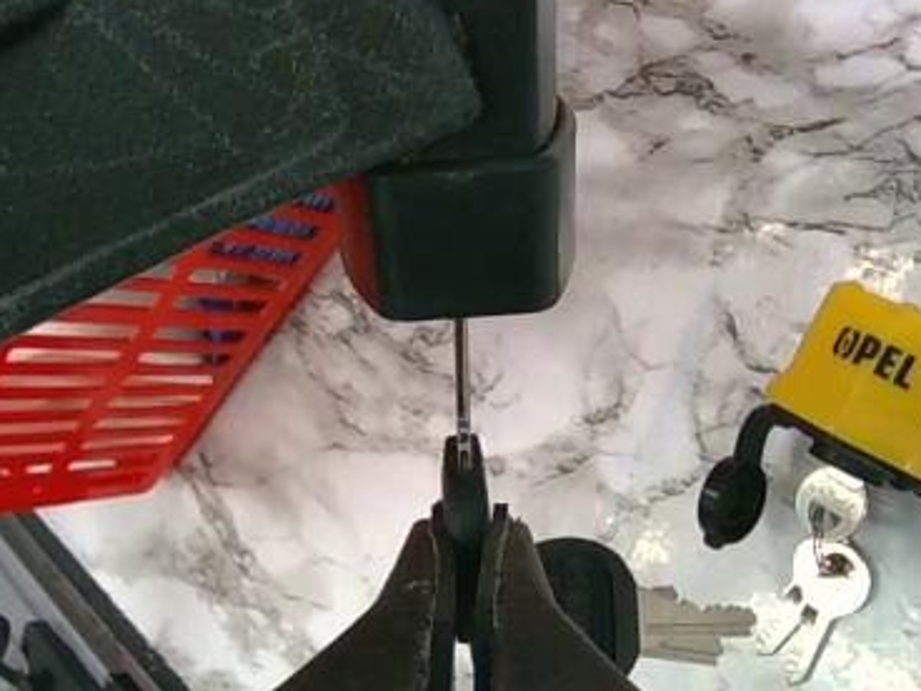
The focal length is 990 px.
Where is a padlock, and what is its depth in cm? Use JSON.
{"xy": [894, 389], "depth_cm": 21.9}
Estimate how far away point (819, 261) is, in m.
0.263
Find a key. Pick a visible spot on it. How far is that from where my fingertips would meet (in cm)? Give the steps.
Where the fingertips would meet: at (479, 548), depth ≈ 14.9 cm
Key: at (832, 499), depth ≈ 23.8 cm
Ahead = object depth - fingertip depth = 23.8 - 14.9 = 8.9 cm
Right of the fingertips ≈ 8.2 cm
Down from the fingertips ≈ 0.0 cm
Distance = sqrt(ahead^2 + right^2 + down^2) = sqrt(8.9^2 + 8.2^2 + 0.0^2) = 12.1 cm
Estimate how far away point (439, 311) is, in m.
0.103
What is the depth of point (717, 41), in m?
0.289
